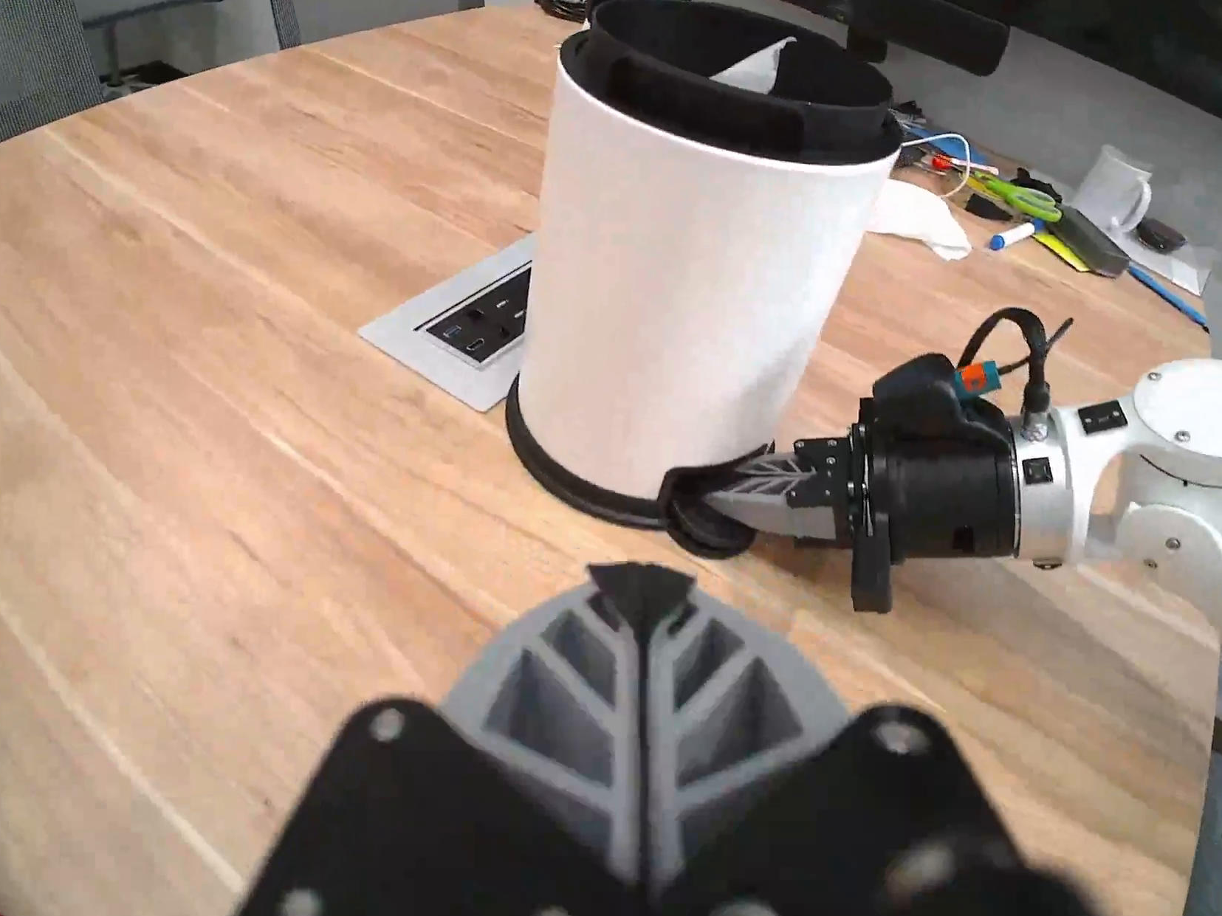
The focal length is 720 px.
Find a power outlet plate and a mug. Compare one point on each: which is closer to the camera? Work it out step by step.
Power outlet plate: at (456, 331), depth ~ 52.2 cm
Mug: at (1113, 194), depth ~ 93.0 cm
Depths: 52.2 < 93.0
Closer to the camera: power outlet plate
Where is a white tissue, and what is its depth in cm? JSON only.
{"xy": [910, 209], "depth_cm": 78.8}
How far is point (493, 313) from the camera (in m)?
0.546
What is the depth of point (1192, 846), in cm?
32.8
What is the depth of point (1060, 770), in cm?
35.6
